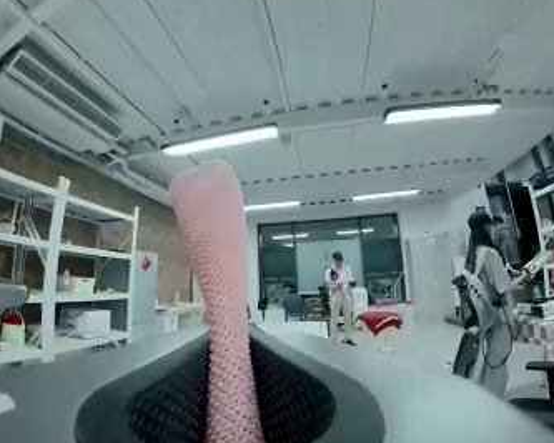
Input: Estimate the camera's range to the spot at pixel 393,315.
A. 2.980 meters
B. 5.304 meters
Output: A.
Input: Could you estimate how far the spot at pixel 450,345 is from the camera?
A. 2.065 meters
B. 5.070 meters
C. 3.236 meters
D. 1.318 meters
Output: C.
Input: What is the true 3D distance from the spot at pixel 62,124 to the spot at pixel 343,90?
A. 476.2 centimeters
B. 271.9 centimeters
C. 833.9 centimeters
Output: B.
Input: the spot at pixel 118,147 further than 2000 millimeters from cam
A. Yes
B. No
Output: A.
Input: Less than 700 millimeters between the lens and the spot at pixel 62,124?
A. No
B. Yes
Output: A.
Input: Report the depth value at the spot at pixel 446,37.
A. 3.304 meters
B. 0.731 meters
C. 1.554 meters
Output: C.
